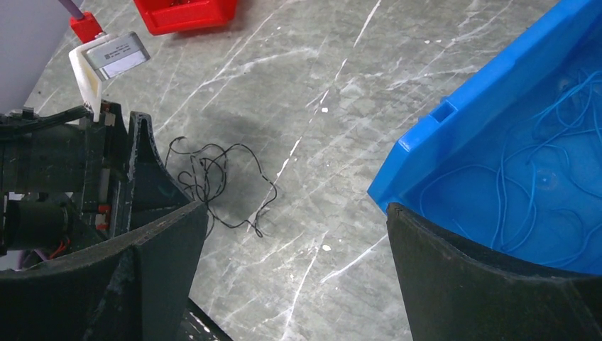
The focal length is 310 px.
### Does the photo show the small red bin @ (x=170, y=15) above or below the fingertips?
Above.

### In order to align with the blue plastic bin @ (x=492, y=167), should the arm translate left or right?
Right.

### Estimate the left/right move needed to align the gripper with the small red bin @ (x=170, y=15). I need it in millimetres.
168 mm to the left.

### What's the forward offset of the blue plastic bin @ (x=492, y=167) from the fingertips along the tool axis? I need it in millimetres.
88 mm.

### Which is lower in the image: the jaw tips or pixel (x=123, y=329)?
Pixel (x=123, y=329).

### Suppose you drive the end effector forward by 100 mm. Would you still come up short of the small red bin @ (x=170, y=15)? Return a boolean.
True

